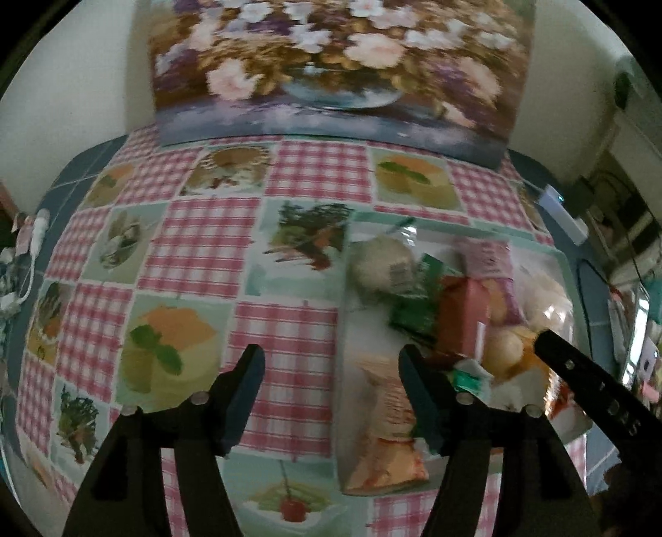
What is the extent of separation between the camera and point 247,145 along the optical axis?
12.48 inches

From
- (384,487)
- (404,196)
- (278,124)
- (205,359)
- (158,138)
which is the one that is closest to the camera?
(384,487)

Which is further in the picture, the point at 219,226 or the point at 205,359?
the point at 219,226

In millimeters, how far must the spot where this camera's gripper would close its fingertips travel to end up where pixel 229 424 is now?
71

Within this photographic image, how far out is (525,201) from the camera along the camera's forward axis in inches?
12.12

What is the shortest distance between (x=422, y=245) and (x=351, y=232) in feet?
0.24

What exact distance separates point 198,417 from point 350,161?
321 millimetres

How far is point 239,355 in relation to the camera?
190 mm

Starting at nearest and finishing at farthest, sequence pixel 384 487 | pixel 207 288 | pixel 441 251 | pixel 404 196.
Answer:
pixel 384 487, pixel 207 288, pixel 441 251, pixel 404 196

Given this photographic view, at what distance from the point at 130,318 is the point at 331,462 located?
22.6cm

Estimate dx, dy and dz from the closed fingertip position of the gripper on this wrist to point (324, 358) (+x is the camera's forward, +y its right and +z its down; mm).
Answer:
(63, -4, 24)

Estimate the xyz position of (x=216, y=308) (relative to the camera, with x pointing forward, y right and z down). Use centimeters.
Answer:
(20.7, -10.0, 2.2)

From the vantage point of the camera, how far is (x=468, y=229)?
0.754ft

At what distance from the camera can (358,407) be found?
0.17 m

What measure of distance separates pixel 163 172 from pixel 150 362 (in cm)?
27.7

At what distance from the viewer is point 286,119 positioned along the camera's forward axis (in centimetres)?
31.1

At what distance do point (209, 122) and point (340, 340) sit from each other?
1.228 feet

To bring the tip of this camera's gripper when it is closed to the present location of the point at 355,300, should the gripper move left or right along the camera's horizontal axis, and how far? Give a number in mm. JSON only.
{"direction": "right", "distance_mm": 20}

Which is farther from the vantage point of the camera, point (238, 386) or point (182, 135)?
point (182, 135)

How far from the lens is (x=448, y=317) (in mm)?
164

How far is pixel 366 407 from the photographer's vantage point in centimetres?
17.3

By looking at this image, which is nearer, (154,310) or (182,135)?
(154,310)

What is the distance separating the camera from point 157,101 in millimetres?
262

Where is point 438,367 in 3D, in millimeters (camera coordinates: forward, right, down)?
(162, 77, 59)

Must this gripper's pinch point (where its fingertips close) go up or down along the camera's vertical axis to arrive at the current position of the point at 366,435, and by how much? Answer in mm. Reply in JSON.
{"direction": "down", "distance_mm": 68}

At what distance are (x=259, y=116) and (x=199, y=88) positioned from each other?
0.12m

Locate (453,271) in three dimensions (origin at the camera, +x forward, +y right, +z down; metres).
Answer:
(0.201, 0.107, -0.011)
